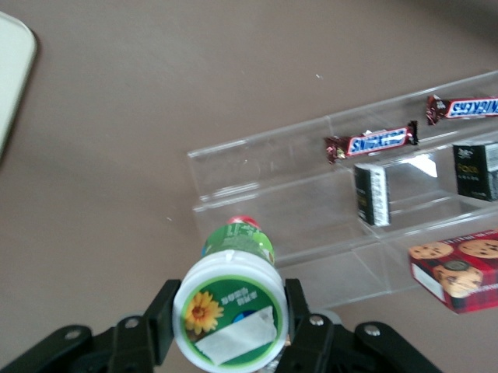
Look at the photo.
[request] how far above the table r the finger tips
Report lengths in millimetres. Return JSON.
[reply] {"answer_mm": 362}
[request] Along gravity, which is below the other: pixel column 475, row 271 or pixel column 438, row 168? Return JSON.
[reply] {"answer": "pixel column 438, row 168"}
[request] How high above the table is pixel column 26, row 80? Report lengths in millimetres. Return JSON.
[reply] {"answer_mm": 0}
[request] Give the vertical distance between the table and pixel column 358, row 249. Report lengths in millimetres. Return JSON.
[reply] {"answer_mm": 146}
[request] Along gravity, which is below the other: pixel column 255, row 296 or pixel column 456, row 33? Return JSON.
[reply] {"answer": "pixel column 456, row 33"}
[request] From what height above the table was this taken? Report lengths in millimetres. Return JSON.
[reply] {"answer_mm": 509}
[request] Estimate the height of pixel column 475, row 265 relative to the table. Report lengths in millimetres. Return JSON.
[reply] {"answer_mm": 221}
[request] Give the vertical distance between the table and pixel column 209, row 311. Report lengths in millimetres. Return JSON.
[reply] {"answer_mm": 387}
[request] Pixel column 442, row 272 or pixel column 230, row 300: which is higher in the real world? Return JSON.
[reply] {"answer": "pixel column 230, row 300"}
